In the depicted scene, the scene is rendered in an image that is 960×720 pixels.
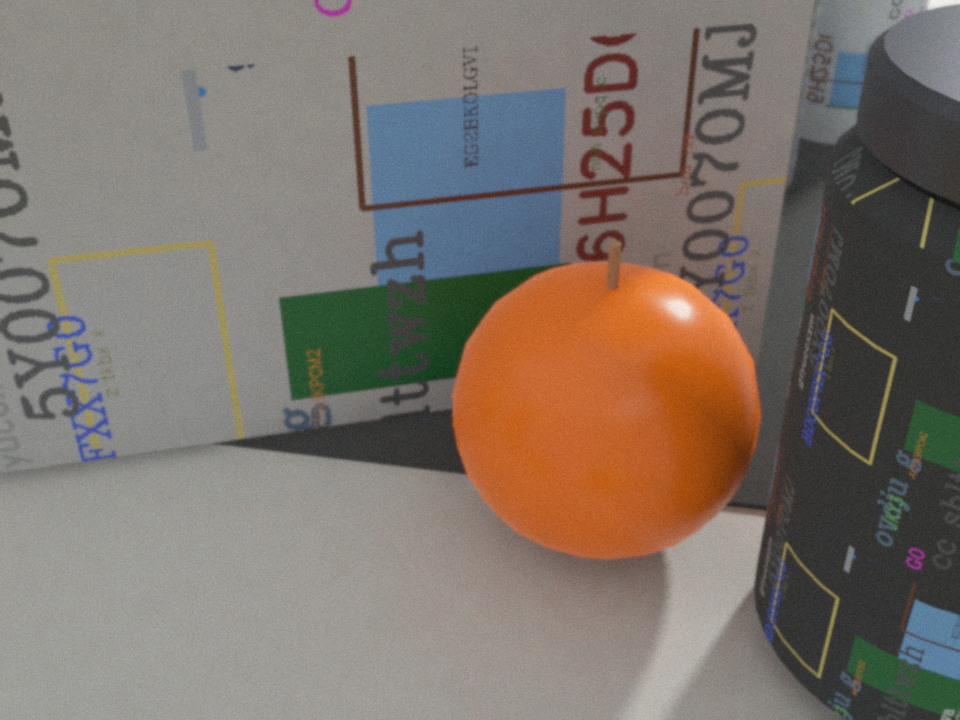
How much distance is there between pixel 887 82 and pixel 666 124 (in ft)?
0.351

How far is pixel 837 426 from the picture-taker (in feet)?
0.618

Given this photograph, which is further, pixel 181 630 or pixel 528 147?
pixel 528 147

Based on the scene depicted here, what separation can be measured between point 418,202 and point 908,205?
0.129m

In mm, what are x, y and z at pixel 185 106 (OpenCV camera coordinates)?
(-63, -55, 242)

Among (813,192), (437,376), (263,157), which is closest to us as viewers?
(263,157)

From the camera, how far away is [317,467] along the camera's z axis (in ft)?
0.938

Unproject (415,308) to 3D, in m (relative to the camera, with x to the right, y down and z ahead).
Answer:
(-0.016, -0.013, 0.283)

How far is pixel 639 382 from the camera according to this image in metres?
0.219

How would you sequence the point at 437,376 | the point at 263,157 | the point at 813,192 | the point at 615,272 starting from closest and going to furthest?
the point at 615,272 < the point at 263,157 < the point at 437,376 < the point at 813,192

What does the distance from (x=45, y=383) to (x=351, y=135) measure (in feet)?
0.314

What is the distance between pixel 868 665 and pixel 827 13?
301mm

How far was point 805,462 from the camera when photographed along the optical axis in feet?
0.658

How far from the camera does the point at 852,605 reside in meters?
0.198

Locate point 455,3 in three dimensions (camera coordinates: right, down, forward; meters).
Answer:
(-0.005, -0.077, 0.243)

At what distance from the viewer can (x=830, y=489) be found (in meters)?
0.194

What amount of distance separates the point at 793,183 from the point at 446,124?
0.207m

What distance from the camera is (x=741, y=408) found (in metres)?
0.229

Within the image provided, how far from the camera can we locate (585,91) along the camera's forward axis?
10.29 inches

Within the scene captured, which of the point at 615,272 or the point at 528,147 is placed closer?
the point at 615,272

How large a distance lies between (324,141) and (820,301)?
11.9 cm

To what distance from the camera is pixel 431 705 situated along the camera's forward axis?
0.224m

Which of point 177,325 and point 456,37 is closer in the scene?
point 456,37
